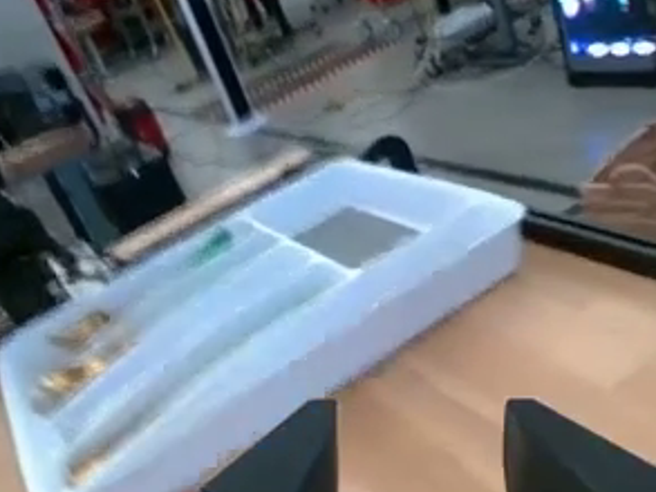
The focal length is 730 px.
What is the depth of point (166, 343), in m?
0.609
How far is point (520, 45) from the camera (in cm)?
413.2
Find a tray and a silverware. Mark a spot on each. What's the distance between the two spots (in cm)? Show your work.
Tray: at (406, 260), depth ≈ 55.7 cm
Silverware: at (68, 381), depth ≈ 62.2 cm
Gap in the image plane ≈ 30.1 cm
Depth gap = 62.2 - 55.7 = 6.5 cm
Total distance = sqrt(gap in the image plane^2 + depth gap^2) = sqrt(30.1^2 + 6.5^2) = 30.8 cm
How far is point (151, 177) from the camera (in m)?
2.568
